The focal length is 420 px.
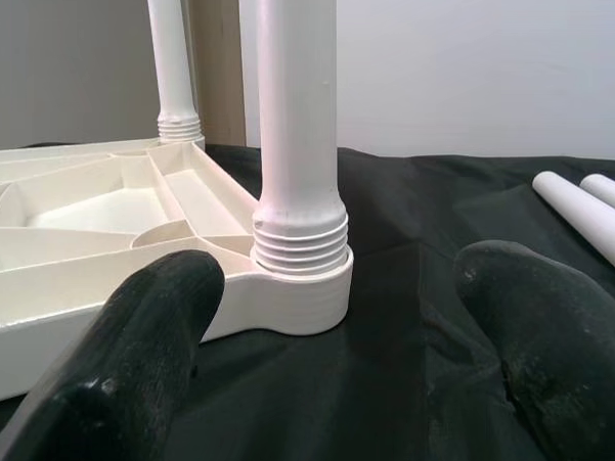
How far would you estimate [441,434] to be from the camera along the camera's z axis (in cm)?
16.7

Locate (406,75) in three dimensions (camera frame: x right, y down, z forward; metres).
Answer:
(0.117, -0.183, 0.485)

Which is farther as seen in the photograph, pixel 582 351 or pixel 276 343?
pixel 276 343

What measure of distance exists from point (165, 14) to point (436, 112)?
1.065ft

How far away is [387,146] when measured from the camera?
19.96 inches

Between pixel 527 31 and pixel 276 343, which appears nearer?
pixel 276 343

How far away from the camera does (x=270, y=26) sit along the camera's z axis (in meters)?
0.17

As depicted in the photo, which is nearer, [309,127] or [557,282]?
[557,282]

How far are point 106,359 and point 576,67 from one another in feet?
1.79

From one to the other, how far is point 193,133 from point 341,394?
14.27 inches

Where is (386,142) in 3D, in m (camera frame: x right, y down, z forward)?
(0.096, -0.108, 0.506)

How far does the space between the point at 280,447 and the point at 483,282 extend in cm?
11.4

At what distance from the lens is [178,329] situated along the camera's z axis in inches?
2.96

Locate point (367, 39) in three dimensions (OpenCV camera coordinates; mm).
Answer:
(71, -225, 482)

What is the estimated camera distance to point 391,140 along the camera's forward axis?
0.51 m

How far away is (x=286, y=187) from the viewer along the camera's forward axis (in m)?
0.20

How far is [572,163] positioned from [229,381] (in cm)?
45.8

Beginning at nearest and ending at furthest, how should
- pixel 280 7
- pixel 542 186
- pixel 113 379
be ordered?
pixel 113 379, pixel 280 7, pixel 542 186

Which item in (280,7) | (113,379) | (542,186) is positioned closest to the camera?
(113,379)

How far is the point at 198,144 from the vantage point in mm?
465

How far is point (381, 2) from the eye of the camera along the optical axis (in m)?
0.47

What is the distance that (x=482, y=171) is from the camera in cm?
47.5
